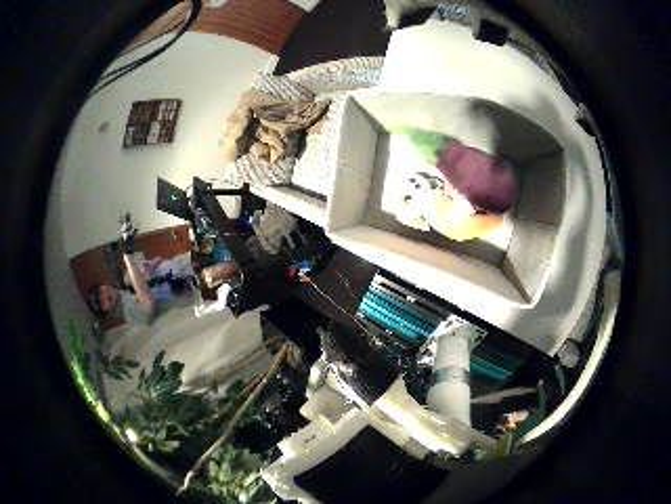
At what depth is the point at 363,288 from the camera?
4.080ft

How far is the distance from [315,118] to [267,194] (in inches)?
20.18

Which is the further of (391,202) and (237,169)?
(237,169)

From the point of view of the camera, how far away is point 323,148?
2.486 ft

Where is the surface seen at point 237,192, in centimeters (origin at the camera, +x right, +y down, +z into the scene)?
(-73.0, -43.4, 107.2)

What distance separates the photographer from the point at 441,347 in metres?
0.311

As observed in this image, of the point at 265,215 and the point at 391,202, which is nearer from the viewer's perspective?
the point at 391,202

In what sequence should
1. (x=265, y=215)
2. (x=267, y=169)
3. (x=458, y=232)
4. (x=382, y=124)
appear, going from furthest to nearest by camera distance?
1. (x=265, y=215)
2. (x=267, y=169)
3. (x=382, y=124)
4. (x=458, y=232)

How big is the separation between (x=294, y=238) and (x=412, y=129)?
927 millimetres

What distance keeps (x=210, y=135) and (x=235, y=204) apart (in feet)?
3.710

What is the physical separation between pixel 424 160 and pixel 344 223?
0.684 feet

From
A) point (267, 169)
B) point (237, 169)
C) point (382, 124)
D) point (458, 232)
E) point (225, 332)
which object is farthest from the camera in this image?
point (225, 332)

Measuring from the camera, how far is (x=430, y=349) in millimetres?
354

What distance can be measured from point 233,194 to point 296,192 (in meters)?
0.587

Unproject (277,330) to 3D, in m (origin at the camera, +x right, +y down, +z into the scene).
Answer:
(-0.483, 0.727, 1.259)

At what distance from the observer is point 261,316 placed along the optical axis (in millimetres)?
1360

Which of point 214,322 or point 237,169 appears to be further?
point 214,322

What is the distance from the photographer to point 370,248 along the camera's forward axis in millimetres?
211

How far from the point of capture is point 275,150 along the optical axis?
0.682 metres

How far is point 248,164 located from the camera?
715mm

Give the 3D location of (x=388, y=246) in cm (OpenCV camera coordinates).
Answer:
(8.3, -0.2, 22.5)

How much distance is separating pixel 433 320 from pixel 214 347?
7.108 ft

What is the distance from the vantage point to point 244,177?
73.5 centimetres
